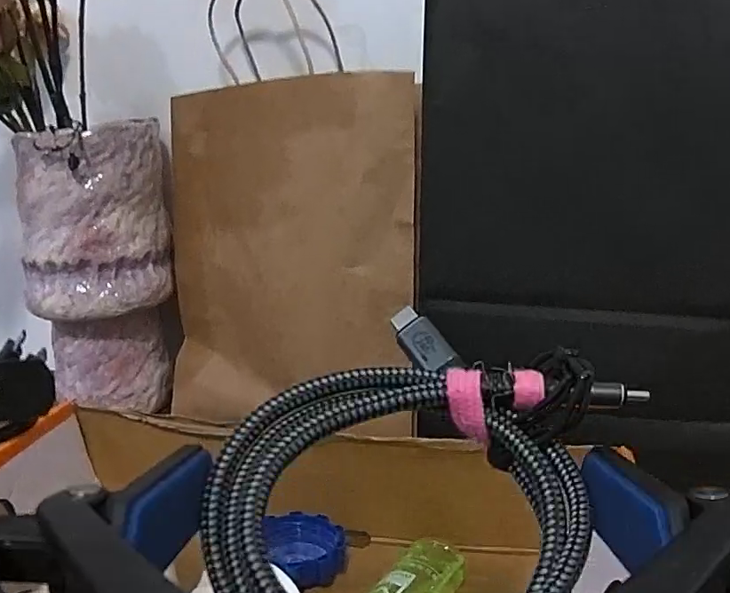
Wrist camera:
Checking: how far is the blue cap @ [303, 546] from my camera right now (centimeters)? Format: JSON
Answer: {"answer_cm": 32.4}
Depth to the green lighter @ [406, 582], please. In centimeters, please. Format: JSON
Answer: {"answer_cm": 27.7}
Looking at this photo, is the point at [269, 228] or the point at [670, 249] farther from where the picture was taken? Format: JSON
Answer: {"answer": "point at [269, 228]"}
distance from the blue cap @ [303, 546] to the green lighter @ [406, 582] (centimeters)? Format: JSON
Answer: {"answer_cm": 6.8}
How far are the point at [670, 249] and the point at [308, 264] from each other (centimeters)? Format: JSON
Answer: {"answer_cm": 23.7}
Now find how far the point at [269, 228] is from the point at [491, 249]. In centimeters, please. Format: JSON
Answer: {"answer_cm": 16.9}
